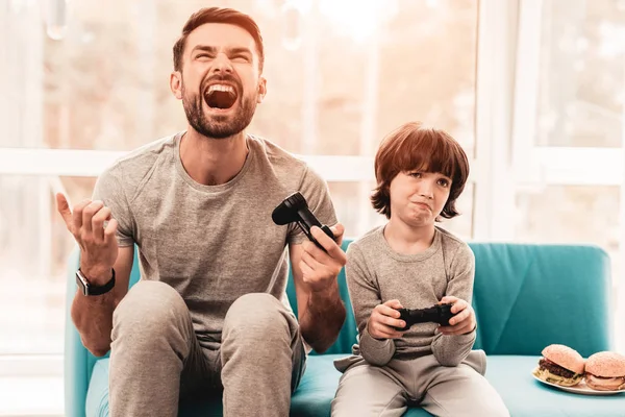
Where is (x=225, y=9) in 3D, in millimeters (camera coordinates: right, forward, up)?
(-209, 1795, 476)

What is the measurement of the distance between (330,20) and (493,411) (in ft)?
5.33

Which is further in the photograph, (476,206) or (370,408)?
(476,206)

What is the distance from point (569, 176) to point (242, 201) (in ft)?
5.21

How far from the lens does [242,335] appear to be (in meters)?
1.46

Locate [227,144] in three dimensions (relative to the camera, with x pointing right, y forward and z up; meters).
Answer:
(-0.20, 1.79, 0.15)

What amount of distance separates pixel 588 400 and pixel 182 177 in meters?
1.12

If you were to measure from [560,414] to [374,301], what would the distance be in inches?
19.8

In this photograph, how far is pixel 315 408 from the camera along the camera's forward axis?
1710 mm

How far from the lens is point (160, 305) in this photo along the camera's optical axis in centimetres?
148

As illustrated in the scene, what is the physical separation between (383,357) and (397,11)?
1508 millimetres

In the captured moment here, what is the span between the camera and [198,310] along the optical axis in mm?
1790

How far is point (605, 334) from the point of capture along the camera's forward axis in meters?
2.28

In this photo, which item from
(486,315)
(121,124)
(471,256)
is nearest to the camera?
(471,256)

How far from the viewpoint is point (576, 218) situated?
9.71 ft

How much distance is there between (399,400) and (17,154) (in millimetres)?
1622

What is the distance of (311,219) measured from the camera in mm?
1573

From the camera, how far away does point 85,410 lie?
6.31 feet

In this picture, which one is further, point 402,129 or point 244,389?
point 402,129

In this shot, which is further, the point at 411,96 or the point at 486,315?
the point at 411,96

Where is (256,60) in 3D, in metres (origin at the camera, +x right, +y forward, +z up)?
(-0.14, 1.82, 0.36)

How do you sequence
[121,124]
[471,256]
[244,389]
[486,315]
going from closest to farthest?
[244,389]
[471,256]
[486,315]
[121,124]

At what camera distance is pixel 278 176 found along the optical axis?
183 cm
